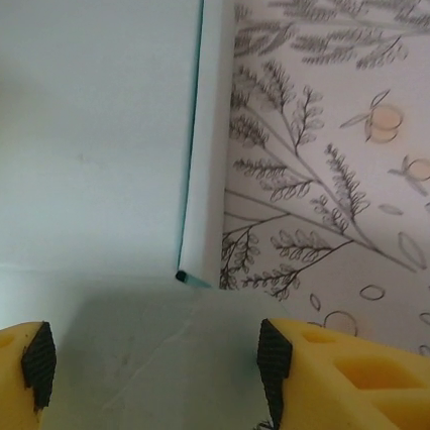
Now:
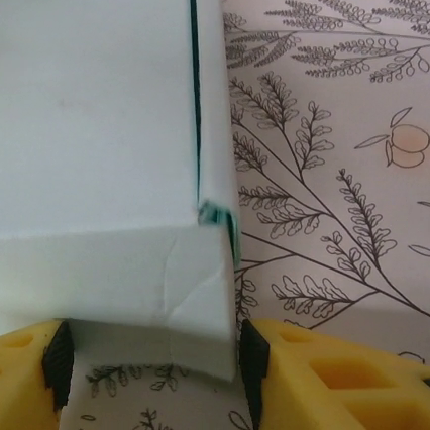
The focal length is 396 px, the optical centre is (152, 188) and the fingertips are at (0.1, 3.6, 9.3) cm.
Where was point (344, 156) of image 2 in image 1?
[331, 133]
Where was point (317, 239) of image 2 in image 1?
[307, 202]
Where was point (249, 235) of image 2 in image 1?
[254, 200]
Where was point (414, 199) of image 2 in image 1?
[386, 168]
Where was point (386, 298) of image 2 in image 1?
[358, 246]
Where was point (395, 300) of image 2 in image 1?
[365, 247]
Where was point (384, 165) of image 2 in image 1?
[363, 140]
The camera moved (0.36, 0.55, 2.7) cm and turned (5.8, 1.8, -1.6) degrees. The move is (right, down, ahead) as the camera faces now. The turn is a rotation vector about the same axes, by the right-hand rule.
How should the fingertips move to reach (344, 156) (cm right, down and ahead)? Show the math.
Match in image 1: (331, 133)
Lens distortion: small
Corrected for the turn = (331, 133) rotated by (-5.8, -1.8, 1.6) degrees = (316, 179)
Disparity in x = 316 − 344 = -28 px
Pixels from centre = 316 − 152 = 164 px
Depth = (focal length × move right − pixels from centre × move ahead) ÷ disparity = (396 × 0.36 − 164 × 2.7) ÷ (-28) = (142.56 − 442.8) ÷ (-28) = -300.24 ÷ (-28) = 10.7 cm
Right of the camera = (x − centre x) × depth ÷ focal length = (344 − 152) × 10.7 ÷ 396 = 5.2 cm
Down from the camera = (y − centre y) × depth ÷ focal length = (156 − 188) × 10.7 ÷ 396 = -0.9 cm
From the fingertips = (right, down, depth) − fingertips = (5.2, -0.9, 10.7) − (0.1, 3.6, 9.3) = (5.1, -4.5, 1.4) cm
Between the fingers? no
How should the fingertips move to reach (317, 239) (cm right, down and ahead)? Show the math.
Match in image 1: (307, 202)
Lens distortion: small
Corrected for the turn = (307, 202) rotated by (-5.8, -1.8, 1.6) degrees = (293, 246)
Disparity in x = 293 − 317 = -24 px
Pixels from centre = 293 − 152 = 141 px
Depth = (focal length × move right − pixels from centre × move ahead) ÷ disparity = (396 × 0.36 − 141 × 2.7) ÷ (-24) = (142.56 − 380.7) ÷ (-24) = -238.14 ÷ (-24) = 9.9 cm
Right of the camera = (x − centre x) × depth ÷ focal length = (317 − 152) × 9.9 ÷ 396 = 4.1 cm
Down from the camera = (y − centre y) × depth ÷ focal length = (239 − 188) × 9.9 ÷ 396 = 1.3 cm
From the fingertips = (right, down, depth) − fingertips = (4.1, 1.3, 9.9) − (0.1, 3.6, 9.3) = (4.0, -2.3, 0.6) cm
Between the fingers? maybe
